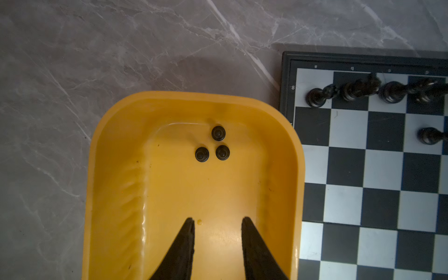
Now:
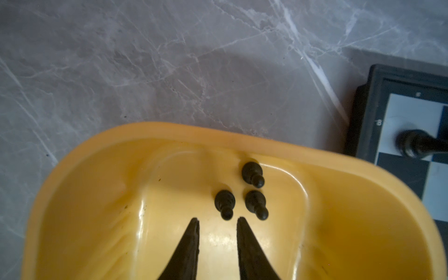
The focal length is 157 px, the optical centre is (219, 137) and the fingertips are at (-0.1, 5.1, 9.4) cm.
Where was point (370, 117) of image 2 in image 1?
[285, 85]
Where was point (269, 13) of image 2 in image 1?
[220, 28]
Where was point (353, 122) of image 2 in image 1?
[281, 91]
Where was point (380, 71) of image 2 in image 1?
[287, 55]
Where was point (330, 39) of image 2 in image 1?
[262, 39]
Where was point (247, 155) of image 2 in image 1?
[214, 121]
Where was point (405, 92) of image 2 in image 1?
[307, 66]
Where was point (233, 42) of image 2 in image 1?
[199, 50]
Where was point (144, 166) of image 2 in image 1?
[147, 136]
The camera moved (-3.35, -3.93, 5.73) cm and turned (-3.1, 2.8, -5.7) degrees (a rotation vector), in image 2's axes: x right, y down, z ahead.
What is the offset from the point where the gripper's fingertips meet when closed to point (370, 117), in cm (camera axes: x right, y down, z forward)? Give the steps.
Match in image 1: (285, 85)
Lens distortion: small
Corrected for the turn = (285, 85) rotated by (3.1, -2.8, 5.7) degrees = (282, 83)
Parallax in x = 282 - 370 = -88 px
Pixels from centre = 282 - 219 = 63 px
Depth = (focal length × move right - pixels from centre × move ahead) / parallax = (157 × (-3.35) - 63 × 5.73) / (-88) = (-525.95 - 360.99) / (-88) = -886.94 / (-88) = 10.1 cm
Right of the camera = (x - centre x) × depth / focal length = (370 - 219) × 10.1 / 157 = 9.7 cm
Down from the camera = (y - centre y) × depth / focal length = (117 - 137) × 10.1 / 157 = -1.3 cm
From the fingertips = (right, down, depth) - fingertips = (9.7, -1.3, 10.1) - (-0.1, 5.1, 9.4) = (9.8, -6.4, 0.7) cm
Would closing now pinch that exact spot? no
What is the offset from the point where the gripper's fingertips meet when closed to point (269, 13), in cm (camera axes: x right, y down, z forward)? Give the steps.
Match in image 1: (220, 28)
Lens distortion: small
Corrected for the turn = (220, 28) rotated by (3.1, -2.8, 5.7) degrees = (224, 15)
Parallax in x = 224 - 269 = -45 px
Pixels from centre = 224 - 219 = 5 px
Depth = (focal length × move right - pixels from centre × move ahead) / parallax = (157 × (-3.35) - 5 × 5.73) / (-45) = (-525.95 - 28.65) / (-45) = -554.6 / (-45) = 12.3 cm
Right of the camera ≈ 4.0 cm
Down from the camera ≈ -9.1 cm
From the fingertips = (right, down, depth) - fingertips = (4.0, -9.1, 12.3) - (-0.1, 5.1, 9.4) = (4.1, -14.2, 2.9) cm
Would closing now pinch that exact spot? no
